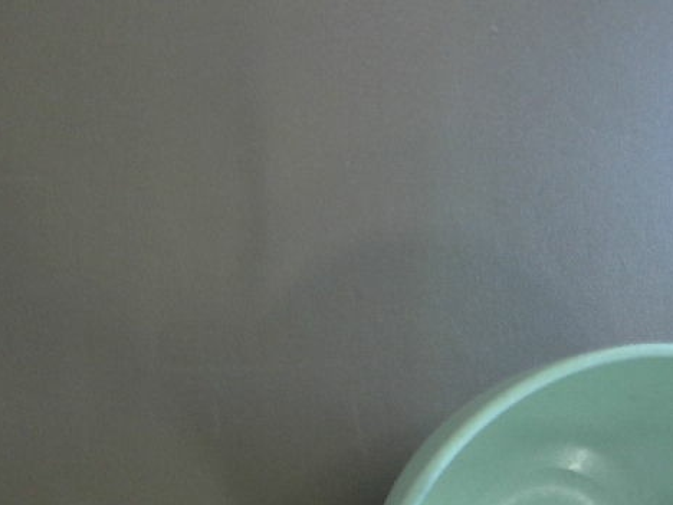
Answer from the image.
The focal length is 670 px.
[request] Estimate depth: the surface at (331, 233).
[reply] 20.0 centimetres
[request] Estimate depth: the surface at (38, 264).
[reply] 17.8 centimetres
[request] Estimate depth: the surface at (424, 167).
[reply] 20.9 centimetres
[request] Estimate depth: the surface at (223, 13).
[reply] 19.5 centimetres
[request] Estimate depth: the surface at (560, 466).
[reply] 18.6 centimetres
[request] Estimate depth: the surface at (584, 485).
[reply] 18.8 centimetres
